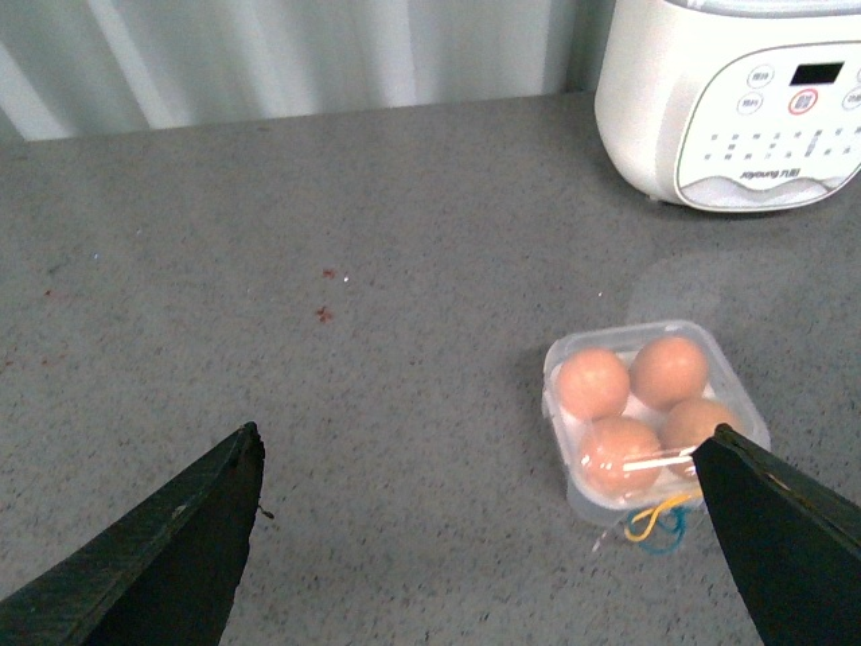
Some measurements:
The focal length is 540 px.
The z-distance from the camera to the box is 0.278 m.
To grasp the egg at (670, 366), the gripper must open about 0.044 m.
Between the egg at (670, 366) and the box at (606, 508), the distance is 0.088 m.
